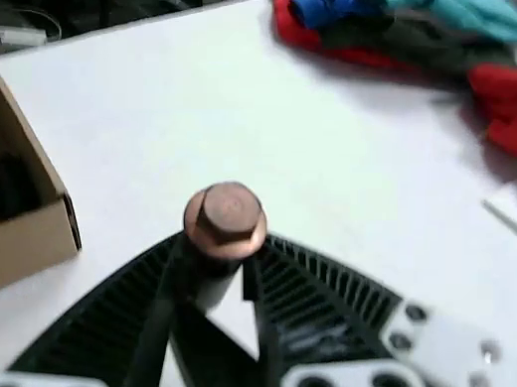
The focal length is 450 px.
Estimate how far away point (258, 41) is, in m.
0.445
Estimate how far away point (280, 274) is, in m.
0.109
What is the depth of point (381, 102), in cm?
38.6
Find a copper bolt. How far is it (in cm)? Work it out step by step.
Position in the image: (224, 217)
Edge pixels: (184, 221), (265, 221)
Size in the image = 265 - 184 = 81 px
Real size ≈ 2.3 cm
Depth = focal length * real size / size in the image = 450 * 2.3 / 81 = 12.8 cm
